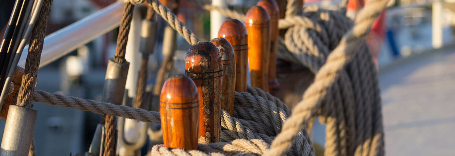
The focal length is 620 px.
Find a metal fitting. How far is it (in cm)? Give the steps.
Location: (115, 82)
Opposite edges: (111, 102), (118, 62)
Size in the image = √((118 - 111)² + (102 - 62)²) = 41 px
Physical size ≈ 6.9 cm
Distance from the camera = focal length · physical size / size in the image = 620 · 6.9 / 41 = 104.3 cm
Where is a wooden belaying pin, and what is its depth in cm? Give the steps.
Location: (206, 87)
Opposite edges: (202, 42), (212, 142)
Size in the image = √((212 - 202)² + (142 - 42)²) = 100 px
Physical size ≈ 12.0 cm
Distance from the camera = focal length · physical size / size in the image = 620 · 12.0 / 100 = 74.4 cm
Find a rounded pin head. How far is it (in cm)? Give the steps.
Location: (203, 58)
Opposite edges: (185, 60), (220, 57)
Size in the image = √((220 - 185)² + (60 - 57)²) = 35 px
Physical size ≈ 4.3 cm
Distance from the camera = focal length · physical size / size in the image = 620 · 4.3 / 35 = 76.2 cm
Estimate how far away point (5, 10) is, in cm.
107.2
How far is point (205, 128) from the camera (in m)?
0.757
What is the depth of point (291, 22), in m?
1.147
